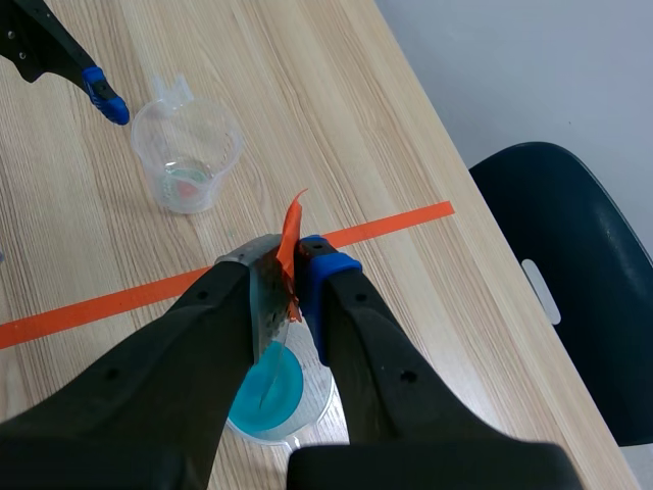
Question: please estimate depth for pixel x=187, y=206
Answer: 38.9 cm

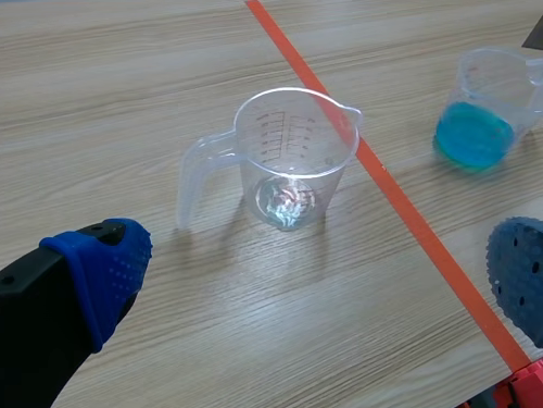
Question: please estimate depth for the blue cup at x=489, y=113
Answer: 38.2 cm

